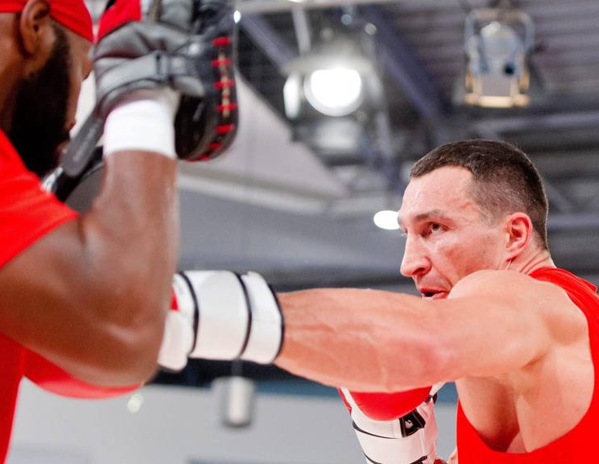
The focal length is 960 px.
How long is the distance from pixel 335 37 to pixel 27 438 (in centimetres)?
591

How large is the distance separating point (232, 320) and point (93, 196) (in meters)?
0.32

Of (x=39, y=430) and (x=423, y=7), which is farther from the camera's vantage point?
(x=39, y=430)

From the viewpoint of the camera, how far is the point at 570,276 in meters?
2.11

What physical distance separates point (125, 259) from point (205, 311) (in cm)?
23

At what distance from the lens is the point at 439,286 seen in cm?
222

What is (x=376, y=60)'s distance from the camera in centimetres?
676

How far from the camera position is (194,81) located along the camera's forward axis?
1.43 meters

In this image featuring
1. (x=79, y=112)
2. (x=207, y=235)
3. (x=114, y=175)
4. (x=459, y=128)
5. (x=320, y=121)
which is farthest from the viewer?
(x=207, y=235)

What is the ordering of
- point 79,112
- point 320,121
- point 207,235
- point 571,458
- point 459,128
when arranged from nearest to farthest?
point 571,458, point 79,112, point 320,121, point 459,128, point 207,235

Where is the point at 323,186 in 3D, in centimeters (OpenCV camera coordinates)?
(26, -49, 1037)

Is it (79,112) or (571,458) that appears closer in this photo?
(571,458)

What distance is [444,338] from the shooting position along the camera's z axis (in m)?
1.62

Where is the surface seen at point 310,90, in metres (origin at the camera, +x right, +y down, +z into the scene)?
(0.07, -0.99, 6.68)

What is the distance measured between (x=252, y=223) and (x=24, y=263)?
953 cm

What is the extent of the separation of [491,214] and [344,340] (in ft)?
2.39

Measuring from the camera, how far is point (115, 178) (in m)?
1.35

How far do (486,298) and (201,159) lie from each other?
575 millimetres

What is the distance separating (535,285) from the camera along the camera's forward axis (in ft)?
6.14

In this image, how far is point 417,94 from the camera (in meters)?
8.33

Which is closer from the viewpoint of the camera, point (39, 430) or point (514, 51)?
point (514, 51)

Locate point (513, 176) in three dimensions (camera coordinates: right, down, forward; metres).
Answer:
(0.50, -0.13, 2.24)

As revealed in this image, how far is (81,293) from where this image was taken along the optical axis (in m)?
1.26
